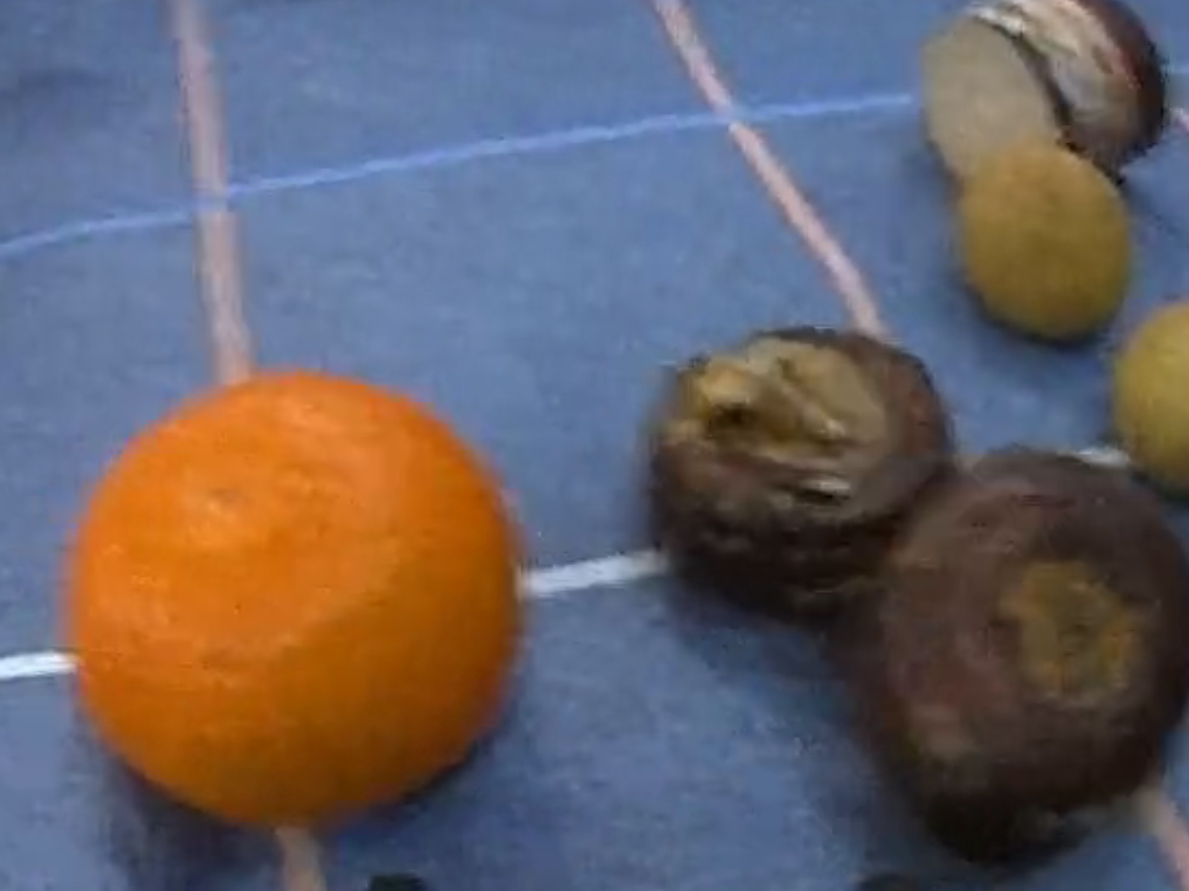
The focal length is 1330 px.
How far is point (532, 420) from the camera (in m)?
0.175
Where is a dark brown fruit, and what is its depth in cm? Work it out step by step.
Position in the image: (1030, 632)
Opposite edges: (927, 500), (1129, 794)
Size in pixels = √((1129 - 927)² + (794 - 500)²) = 357 px
True size ≈ 3.5 cm
Distance = focal length · true size / size in pixels = 1330 · 3.5 / 357 = 13.0 cm
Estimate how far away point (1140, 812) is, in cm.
13.8
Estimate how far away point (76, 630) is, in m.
0.121
